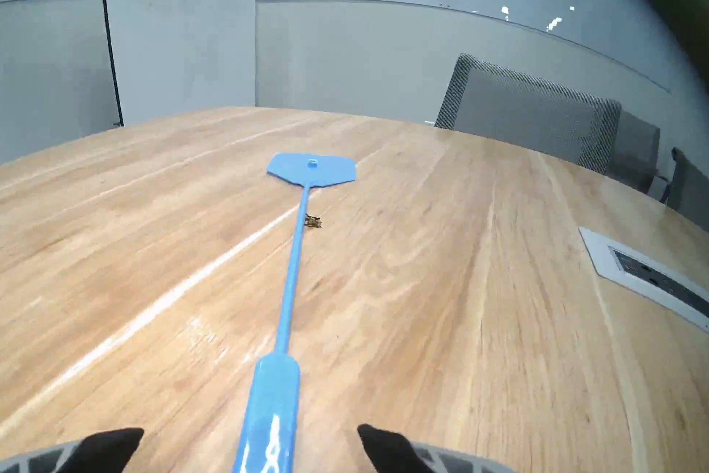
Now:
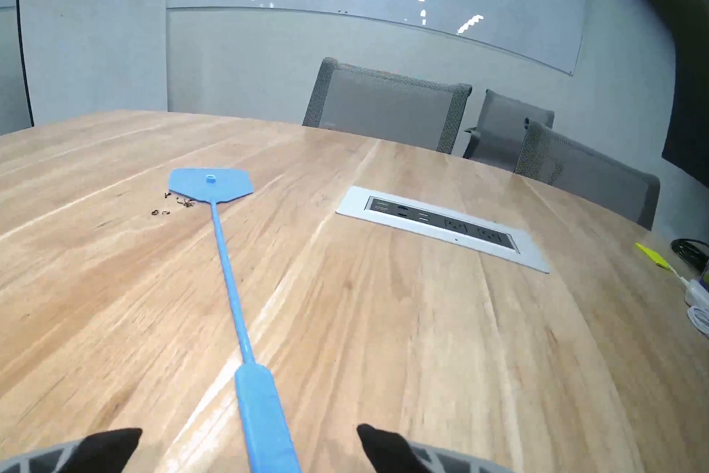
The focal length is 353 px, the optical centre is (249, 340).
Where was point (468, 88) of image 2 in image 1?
[617, 105]
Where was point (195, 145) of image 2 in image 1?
[354, 152]
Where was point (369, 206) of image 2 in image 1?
[619, 264]
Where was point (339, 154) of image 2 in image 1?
[523, 172]
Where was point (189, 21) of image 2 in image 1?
[279, 13]
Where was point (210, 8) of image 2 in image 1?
[301, 0]
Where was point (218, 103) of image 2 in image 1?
[309, 99]
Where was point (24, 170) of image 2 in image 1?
[155, 179]
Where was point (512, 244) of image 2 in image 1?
out of view
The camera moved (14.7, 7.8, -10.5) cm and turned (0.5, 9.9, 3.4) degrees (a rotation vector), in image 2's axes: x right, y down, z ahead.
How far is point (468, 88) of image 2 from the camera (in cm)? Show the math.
In image 1: (617, 105)
Lens distortion: too large to triangulate
Depth by eye ≈ 81.1 cm
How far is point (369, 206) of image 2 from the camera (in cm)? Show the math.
In image 1: (619, 264)
Lens distortion: too large to triangulate
Depth by eye ≈ 42.8 cm
